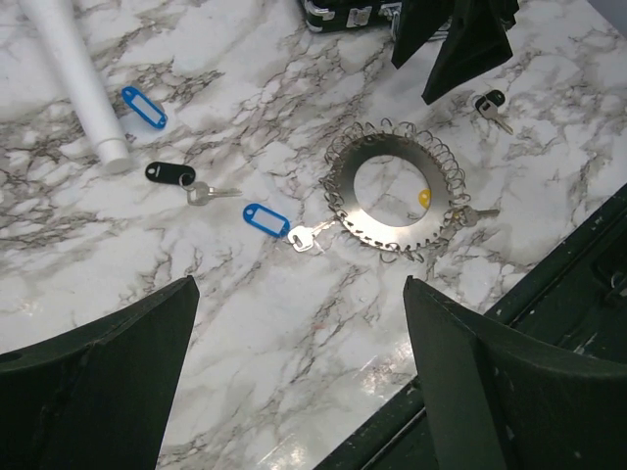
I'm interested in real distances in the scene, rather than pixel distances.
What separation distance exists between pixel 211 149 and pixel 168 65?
0.376 feet

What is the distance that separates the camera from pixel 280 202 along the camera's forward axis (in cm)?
38.9

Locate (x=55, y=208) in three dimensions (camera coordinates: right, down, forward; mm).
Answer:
(-240, -29, 349)

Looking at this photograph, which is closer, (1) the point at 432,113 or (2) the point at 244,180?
(2) the point at 244,180

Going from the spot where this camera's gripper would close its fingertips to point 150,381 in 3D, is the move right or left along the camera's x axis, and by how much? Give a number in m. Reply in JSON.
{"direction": "left", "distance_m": 0.041}

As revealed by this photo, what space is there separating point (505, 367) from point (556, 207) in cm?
45.3

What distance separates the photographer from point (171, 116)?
1.307 feet

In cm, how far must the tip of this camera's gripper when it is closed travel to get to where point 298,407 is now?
22.2

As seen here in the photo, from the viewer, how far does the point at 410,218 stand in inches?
16.08

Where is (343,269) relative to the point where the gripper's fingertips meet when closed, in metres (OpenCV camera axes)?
(0.033, 0.011, 0.228)

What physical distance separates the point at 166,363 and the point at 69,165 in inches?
12.94

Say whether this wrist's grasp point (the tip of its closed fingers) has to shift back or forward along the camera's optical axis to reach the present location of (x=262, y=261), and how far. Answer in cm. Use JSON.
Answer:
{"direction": "forward", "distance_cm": 21.7}

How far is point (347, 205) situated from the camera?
1.310 feet

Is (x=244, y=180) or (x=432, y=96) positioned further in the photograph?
(x=244, y=180)

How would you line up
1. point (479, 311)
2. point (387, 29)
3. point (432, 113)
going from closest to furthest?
point (479, 311), point (432, 113), point (387, 29)

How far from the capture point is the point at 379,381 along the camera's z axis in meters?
0.350

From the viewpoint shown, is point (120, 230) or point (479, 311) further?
point (479, 311)

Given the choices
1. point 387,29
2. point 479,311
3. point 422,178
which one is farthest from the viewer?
point 387,29

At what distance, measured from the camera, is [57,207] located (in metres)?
0.349

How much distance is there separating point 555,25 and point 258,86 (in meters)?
0.453

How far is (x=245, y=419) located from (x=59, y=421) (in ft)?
0.910

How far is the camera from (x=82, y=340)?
85 mm

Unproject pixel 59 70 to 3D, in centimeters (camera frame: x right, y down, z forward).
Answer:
(-24.8, -16.3, 36.6)

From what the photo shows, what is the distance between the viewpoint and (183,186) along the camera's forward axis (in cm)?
37.4

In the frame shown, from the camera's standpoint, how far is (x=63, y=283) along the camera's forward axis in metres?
0.330

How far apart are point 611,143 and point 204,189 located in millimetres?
516

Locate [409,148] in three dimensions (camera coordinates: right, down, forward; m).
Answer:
(0.107, -0.104, 0.436)
